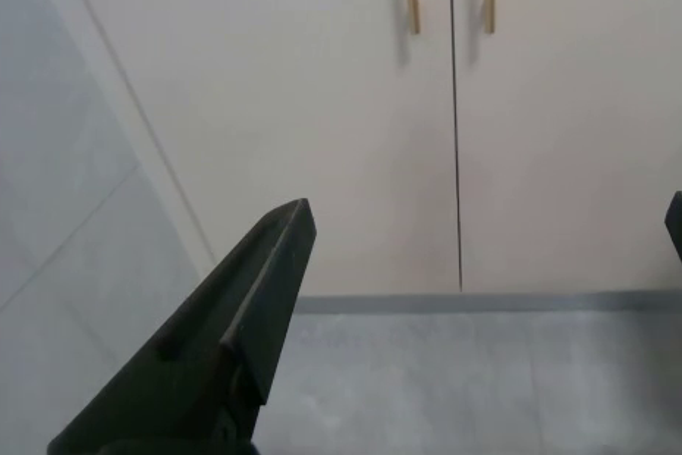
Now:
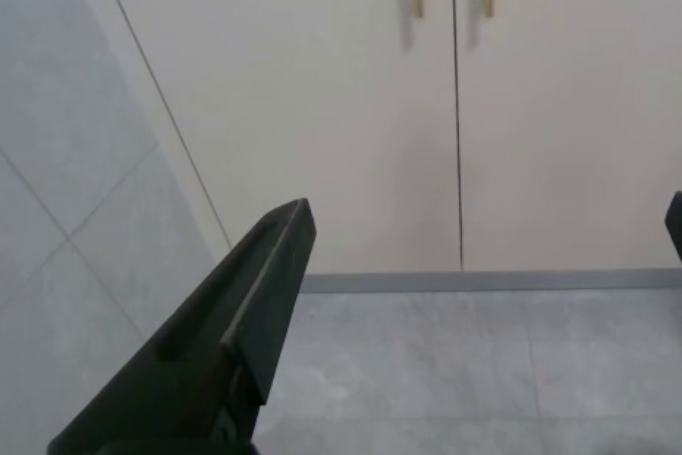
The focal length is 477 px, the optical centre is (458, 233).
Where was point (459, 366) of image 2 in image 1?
[458, 391]
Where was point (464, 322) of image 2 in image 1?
[463, 343]
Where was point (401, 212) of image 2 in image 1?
[397, 232]
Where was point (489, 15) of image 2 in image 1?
[489, 31]
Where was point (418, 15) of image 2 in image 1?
[414, 32]
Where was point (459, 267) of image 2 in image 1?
[458, 287]
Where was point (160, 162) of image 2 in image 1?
[143, 183]
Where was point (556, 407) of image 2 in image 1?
[560, 436]
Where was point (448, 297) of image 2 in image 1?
[446, 316]
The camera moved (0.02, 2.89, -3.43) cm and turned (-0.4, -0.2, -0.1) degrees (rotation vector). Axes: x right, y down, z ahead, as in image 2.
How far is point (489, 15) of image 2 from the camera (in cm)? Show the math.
Same point in image 1: (489, 31)
Lens distortion: small
Corrected for the turn = (489, 31) rotated by (0.4, 0.2, 0.1) degrees = (491, 27)
Shift in y = 27 - 15 = 12 px
Pixels from centre = 27 - 233 = -206 px
Depth = (focal length * move down - pixels from centre * move ahead) / shift = (477 * 2.89 - (-206) * (-3.43)) / 12 = (1378.53 - 706.58) / 12 = 671.95 / 12 = 56.0 cm
